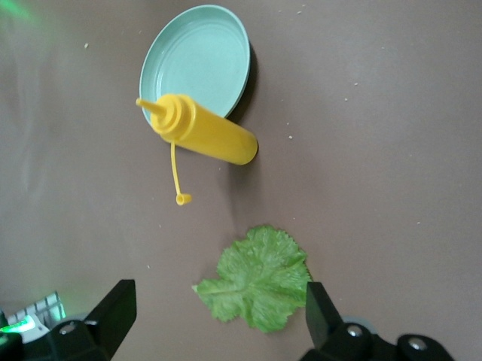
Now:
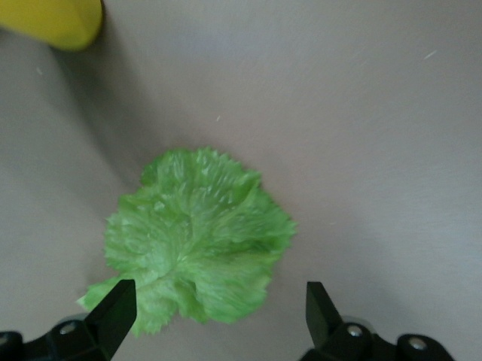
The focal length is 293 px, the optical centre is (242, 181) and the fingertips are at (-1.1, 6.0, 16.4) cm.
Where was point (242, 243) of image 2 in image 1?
[285, 289]
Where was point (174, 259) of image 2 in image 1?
[247, 283]
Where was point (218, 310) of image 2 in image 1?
[260, 320]
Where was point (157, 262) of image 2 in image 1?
[239, 280]
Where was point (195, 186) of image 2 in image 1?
[271, 249]
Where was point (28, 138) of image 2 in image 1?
[201, 196]
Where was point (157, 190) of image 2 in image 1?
[251, 244]
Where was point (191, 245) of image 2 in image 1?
[259, 279]
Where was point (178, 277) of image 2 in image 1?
[246, 294]
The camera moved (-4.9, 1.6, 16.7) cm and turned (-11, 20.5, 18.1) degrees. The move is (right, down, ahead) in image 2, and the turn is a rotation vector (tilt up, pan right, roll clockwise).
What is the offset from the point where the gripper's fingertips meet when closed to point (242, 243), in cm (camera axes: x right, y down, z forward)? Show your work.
In image 1: (285, 289)
Lens distortion: small
Without the rotation = (285, 289) rotated by (11, -20.5, -18.1) degrees = (202, 227)
Shift in x = 202 − 242 = -40 px
Pixels from centre = 202 − 242 = -40 px
Depth = (focal length × move right − pixels from centre × move ahead) ÷ shift = (293 × (-4.9) − (-40) × 16.7) ÷ (-40) = (-1435.7 − (-668)) ÷ (-40) = -767.7 ÷ (-40) = 19.2 cm
Right of the camera = (x − centre x) × depth ÷ focal length = (242 − 242) × 19.2 ÷ 293 = 0.0 cm
Down from the camera = (y − centre y) × depth ÷ focal length = (243 − 181) × 19.2 ÷ 293 = 4.1 cm
Offset = (right, down, depth) − fingertips = (0.0, 4.1, 19.2) − (-1.1, 6.0, 16.4) = (1.1, -1.9, 2.8) cm
Is that point where the fingertips would close? no
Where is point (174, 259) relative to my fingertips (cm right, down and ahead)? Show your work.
In image 1: (247, 283)
Lens distortion: small
Without the rotation = (247, 283) rotated by (11, -20.5, -18.1) degrees = (165, 236)
Shift in y = 236 − 259 = -23 px
Pixels from centre = 236 − 181 = 55 px
Depth = (focal length × move down − pixels from centre × move ahead) ÷ shift = (293 × 1.6 − 55 × 16.7) ÷ (-23) = (468.8 − 918.5) ÷ (-23) = -449.7 ÷ (-23) = 19.6 cm
Right of the camera = (x − centre x) × depth ÷ focal length = (174 − 242) × 19.6 ÷ 293 = -4.5 cm
Down from the camera = (y − centre y) × depth ÷ focal length = (259 − 181) × 19.6 ÷ 293 = 5.2 cm
Offset = (right, down, depth) − fingertips = (-4.5, 5.2, 19.6) − (-1.1, 6.0, 16.4) = (-3.4, -0.8, 3.2) cm
Is that point where the fingertips would close? no
